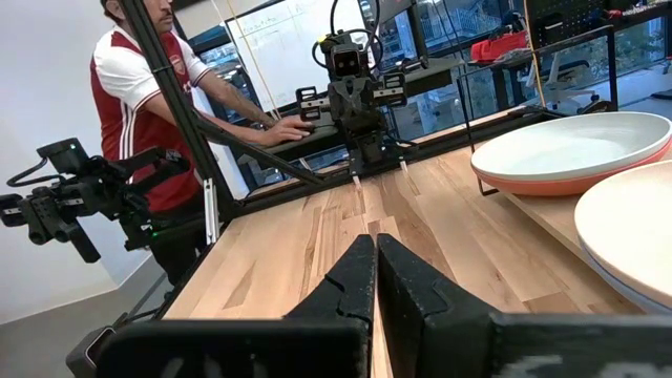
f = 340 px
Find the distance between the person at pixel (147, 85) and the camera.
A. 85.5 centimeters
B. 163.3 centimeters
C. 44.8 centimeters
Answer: A. 85.5 centimeters
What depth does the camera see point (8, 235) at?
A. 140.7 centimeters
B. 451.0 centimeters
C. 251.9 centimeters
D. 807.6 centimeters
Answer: C. 251.9 centimeters
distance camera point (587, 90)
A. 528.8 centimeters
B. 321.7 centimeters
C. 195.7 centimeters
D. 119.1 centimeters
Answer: B. 321.7 centimeters
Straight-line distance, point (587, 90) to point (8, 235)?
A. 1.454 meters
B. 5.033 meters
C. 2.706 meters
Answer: B. 5.033 meters
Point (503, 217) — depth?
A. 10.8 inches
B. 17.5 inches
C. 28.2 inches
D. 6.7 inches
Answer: B. 17.5 inches
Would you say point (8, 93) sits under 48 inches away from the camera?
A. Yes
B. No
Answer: B. No
